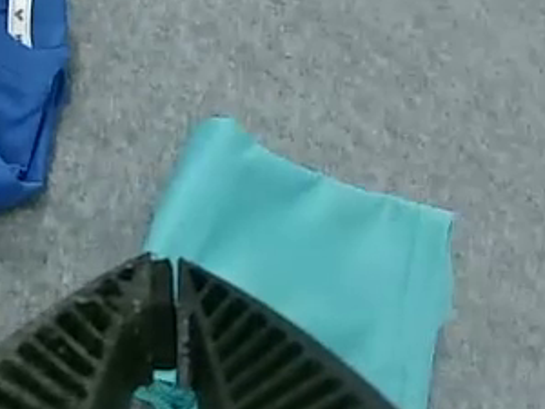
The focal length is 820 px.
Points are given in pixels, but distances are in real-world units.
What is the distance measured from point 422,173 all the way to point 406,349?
0.13 metres

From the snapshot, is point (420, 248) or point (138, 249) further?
point (420, 248)

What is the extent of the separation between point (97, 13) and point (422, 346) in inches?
9.65

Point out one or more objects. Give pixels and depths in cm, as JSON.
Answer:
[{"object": "folded teal shirt", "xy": [326, 260], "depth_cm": 43.4}]

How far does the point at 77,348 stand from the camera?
4.28 inches

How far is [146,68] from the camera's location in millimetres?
435

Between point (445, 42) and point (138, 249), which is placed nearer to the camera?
point (138, 249)

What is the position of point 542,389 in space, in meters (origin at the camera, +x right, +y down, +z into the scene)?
(0.164, 0.113, 0.525)

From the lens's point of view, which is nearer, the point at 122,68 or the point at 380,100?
the point at 122,68

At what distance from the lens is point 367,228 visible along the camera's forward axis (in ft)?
1.49

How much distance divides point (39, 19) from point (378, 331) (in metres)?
0.23

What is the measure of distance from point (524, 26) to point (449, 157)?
6.34 inches

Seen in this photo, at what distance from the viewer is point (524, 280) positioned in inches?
21.60

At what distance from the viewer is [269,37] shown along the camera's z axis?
494mm

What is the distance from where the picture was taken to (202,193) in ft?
1.32

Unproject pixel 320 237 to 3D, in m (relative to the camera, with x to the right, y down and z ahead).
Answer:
(0.025, 0.017, 0.438)

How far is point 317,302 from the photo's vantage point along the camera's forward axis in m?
0.42

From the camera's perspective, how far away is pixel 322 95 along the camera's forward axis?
0.50m
